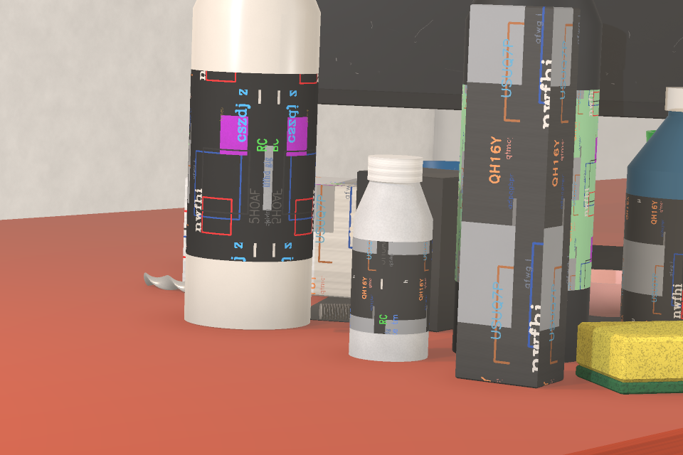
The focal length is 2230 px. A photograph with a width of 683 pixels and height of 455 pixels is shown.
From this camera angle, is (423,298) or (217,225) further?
(217,225)

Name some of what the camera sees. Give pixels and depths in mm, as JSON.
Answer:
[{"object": "box", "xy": [517, 194], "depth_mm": 1140}]

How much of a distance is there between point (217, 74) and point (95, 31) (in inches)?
124.53

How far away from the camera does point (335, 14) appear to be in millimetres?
1681

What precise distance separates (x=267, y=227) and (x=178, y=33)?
3358 mm

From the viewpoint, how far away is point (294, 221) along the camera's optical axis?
1.314 metres

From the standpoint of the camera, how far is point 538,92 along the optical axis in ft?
3.707

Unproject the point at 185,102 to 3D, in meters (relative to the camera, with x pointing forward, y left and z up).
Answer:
(4.661, 0.326, 0.262)

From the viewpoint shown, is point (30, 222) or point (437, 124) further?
point (437, 124)

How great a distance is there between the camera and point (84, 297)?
1.424m

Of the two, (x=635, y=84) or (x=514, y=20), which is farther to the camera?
(x=635, y=84)

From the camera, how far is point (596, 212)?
7.042 feet

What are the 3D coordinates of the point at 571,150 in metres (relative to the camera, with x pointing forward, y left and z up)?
(1.155, -0.119, 0.040)

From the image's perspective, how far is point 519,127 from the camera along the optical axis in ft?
3.729

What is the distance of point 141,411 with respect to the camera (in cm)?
104.1

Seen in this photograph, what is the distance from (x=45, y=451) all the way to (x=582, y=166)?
400 mm

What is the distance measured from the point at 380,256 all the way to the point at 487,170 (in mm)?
92

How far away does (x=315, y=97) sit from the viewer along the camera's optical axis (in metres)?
1.323
